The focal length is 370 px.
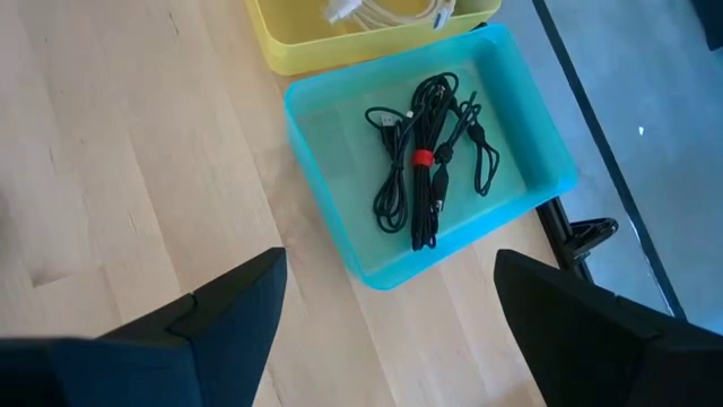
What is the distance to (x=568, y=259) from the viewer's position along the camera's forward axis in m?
0.41

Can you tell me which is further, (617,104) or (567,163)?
(617,104)

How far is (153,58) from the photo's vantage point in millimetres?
332

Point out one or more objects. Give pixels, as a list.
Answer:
- black cable [427,158]

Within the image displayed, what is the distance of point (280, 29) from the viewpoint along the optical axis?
37.3cm

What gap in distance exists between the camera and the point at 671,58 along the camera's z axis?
185.2 cm

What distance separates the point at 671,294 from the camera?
1595 millimetres

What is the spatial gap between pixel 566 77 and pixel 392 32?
63.74 inches

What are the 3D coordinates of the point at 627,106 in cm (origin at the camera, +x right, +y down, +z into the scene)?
(125.7, -45.1, 170.8)

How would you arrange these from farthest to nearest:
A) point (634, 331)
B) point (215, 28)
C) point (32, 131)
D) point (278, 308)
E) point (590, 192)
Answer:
point (590, 192) → point (215, 28) → point (32, 131) → point (278, 308) → point (634, 331)

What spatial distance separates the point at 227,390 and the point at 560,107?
182.2cm

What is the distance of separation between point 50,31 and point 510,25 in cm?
169.2

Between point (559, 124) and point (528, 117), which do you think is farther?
point (559, 124)

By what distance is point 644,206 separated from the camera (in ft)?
5.36

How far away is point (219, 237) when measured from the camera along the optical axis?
32.2 cm

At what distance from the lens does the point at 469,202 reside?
39.9cm

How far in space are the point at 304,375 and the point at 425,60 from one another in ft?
1.06

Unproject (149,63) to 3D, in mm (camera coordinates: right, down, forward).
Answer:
(-192, -126, 330)
